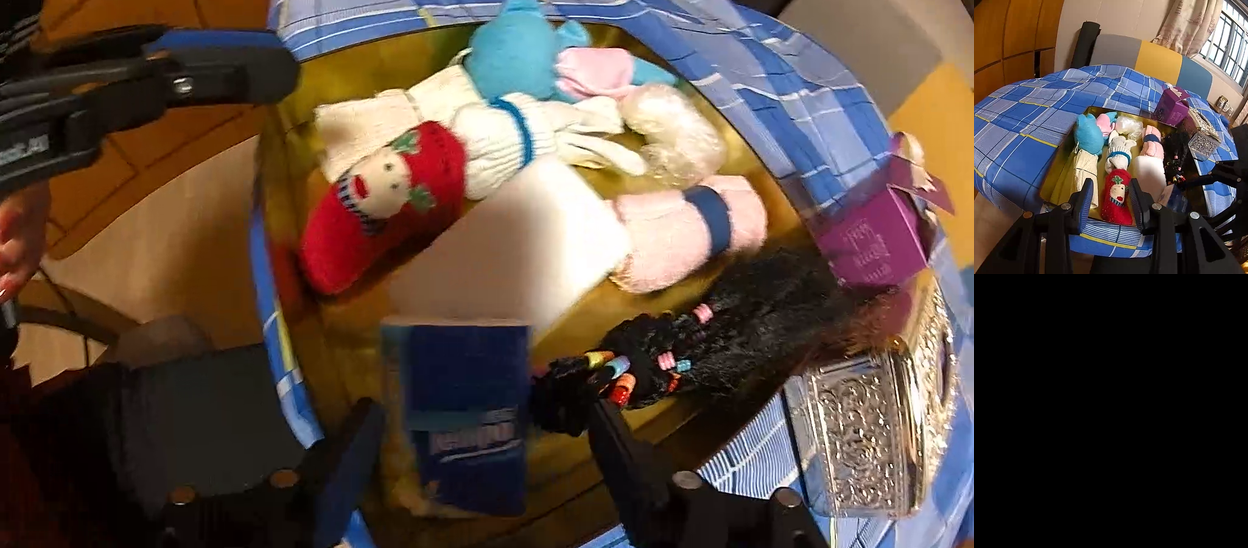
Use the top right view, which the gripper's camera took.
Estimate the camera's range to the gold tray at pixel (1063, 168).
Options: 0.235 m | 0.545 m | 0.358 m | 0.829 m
0.235 m
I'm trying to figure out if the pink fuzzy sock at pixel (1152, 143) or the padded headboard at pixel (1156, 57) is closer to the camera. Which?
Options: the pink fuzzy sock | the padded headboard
the pink fuzzy sock
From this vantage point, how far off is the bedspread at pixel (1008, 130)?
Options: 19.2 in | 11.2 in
11.2 in
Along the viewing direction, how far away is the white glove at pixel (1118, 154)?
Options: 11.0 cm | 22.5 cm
22.5 cm
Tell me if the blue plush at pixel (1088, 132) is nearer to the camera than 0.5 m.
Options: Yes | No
Yes
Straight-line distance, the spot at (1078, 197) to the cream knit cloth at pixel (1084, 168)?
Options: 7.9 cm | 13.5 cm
13.5 cm
